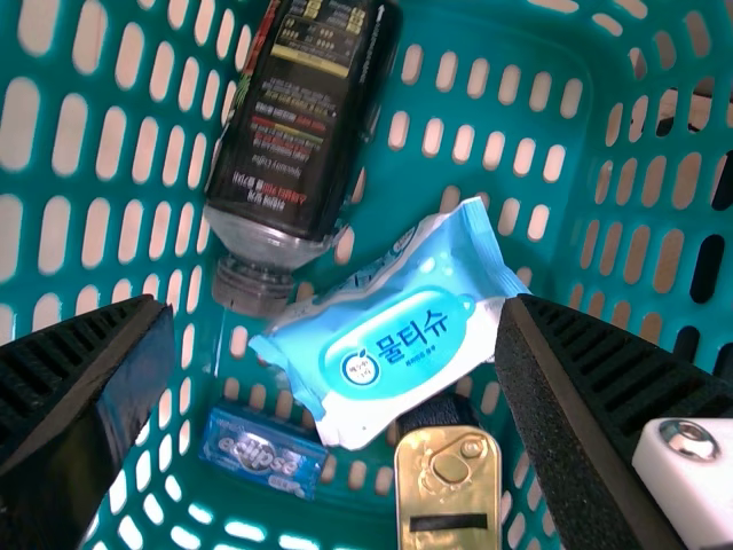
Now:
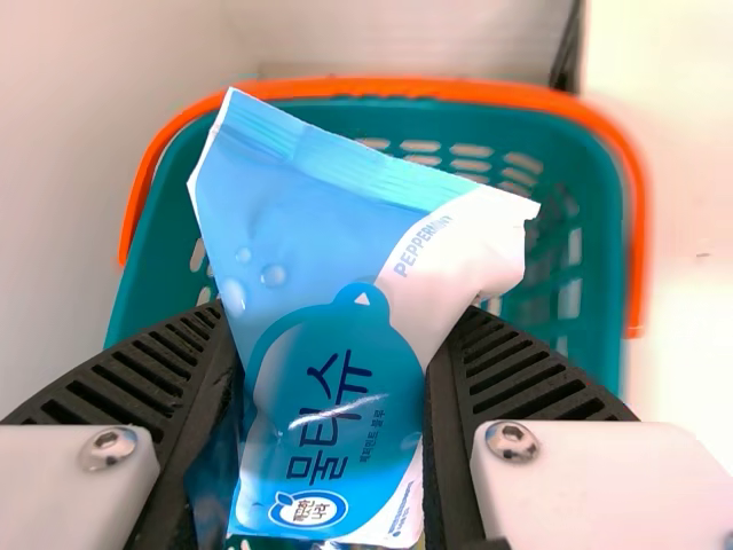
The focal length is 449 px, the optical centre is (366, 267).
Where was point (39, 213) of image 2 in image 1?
out of view
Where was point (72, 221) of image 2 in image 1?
out of view
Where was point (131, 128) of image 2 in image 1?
out of view
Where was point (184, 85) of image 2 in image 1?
out of view
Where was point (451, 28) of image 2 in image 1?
out of view
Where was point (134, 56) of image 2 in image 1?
out of view
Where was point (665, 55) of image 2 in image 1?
out of view
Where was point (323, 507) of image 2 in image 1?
moved
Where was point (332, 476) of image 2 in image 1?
moved
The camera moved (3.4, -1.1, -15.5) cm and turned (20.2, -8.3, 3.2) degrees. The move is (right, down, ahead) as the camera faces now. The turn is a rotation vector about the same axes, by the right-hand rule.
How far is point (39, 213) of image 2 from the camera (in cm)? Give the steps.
Match in image 1: out of view, so can't triangulate
Depth ≈ 28.8 cm
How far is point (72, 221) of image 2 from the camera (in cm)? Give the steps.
Match in image 1: out of view, so can't triangulate
Depth ≈ 31.0 cm
